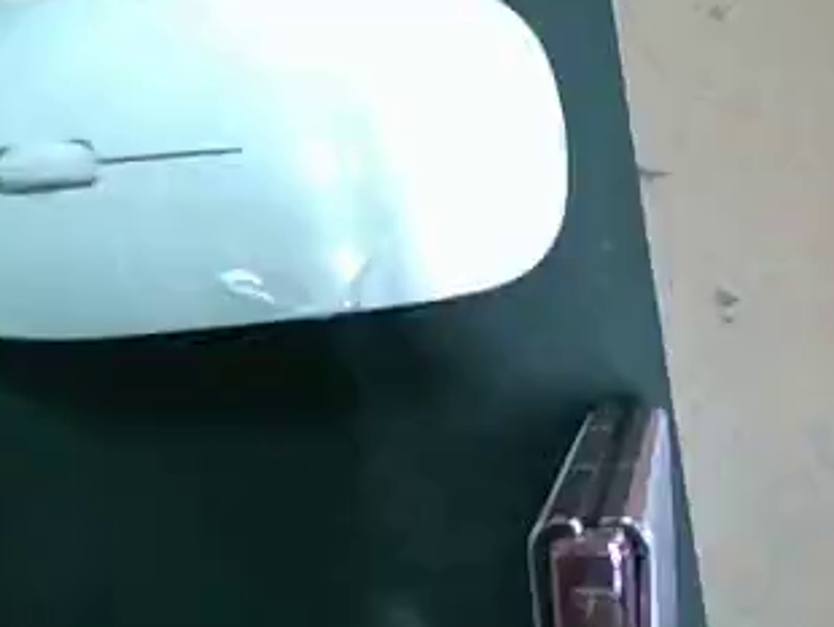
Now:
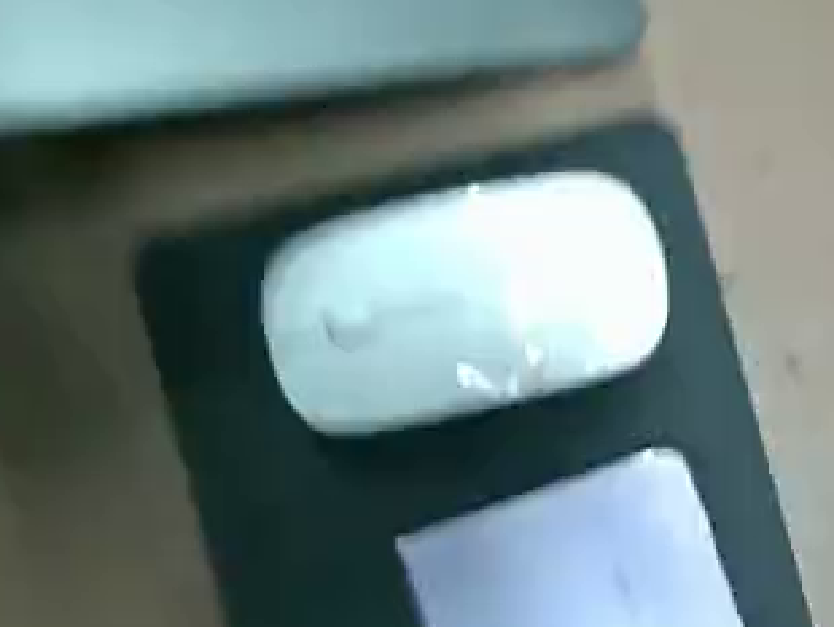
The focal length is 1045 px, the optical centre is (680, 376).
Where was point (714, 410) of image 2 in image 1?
[612, 356]
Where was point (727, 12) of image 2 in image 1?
out of view
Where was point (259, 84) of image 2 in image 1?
out of view
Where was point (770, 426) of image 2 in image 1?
[683, 388]
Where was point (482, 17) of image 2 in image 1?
out of view
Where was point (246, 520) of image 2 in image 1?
out of view
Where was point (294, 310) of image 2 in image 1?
out of view
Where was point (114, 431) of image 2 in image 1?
out of view
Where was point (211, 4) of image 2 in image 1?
out of view
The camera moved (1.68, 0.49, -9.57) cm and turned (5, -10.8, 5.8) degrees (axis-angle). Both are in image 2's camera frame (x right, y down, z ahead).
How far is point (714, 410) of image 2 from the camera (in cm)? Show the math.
Same point in image 1: (612, 356)
Lens distortion: small
Without the rotation = (612, 356) rotated by (-5, 10.8, -5.8) degrees = (813, 445)
Shift in x = 813 − 714 = 99 px
Pixels from centre = 813 − 680 = 133 px
Depth = (focal length × move right − pixels from centre × move ahead) / shift = (1045 × 1.68 − 133 × (-9.57)) / 99 = (1755.6 − (-1272.81)) / 99 = 3028.41 / 99 = 30.6 cm
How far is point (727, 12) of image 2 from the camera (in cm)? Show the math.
Same point in image 1: out of view, so can't triangulate
Depth by eye ≈ 31.8 cm
